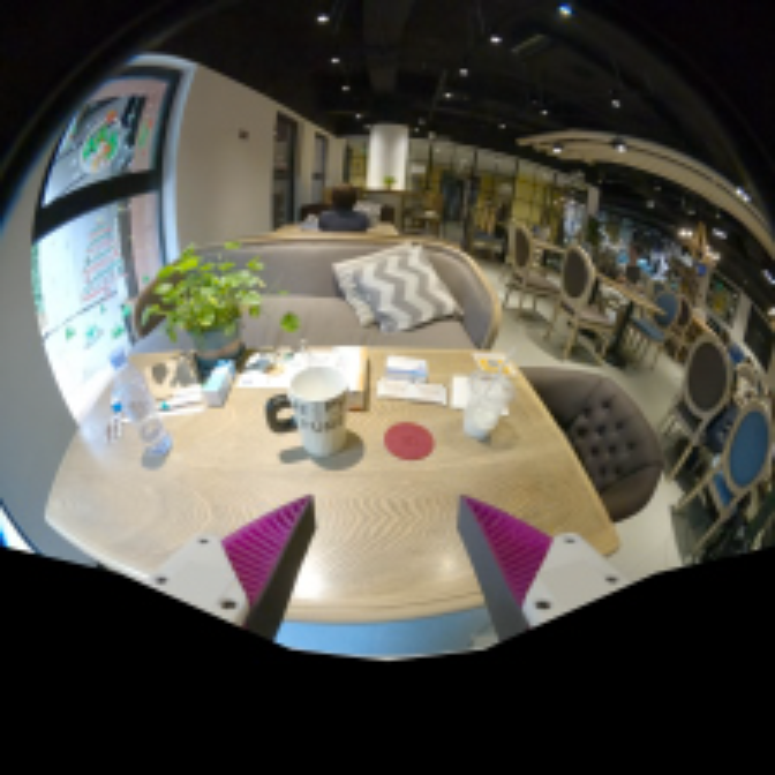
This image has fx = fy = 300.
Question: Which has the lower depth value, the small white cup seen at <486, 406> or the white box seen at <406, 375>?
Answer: the small white cup

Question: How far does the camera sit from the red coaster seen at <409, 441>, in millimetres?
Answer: 540 mm

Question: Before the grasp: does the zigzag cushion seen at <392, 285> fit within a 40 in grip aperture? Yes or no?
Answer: yes

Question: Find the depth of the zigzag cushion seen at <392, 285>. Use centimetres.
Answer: 134.8 cm

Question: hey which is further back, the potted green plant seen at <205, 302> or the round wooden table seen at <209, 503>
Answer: the potted green plant

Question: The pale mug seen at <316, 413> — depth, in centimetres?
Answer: 42.4 cm

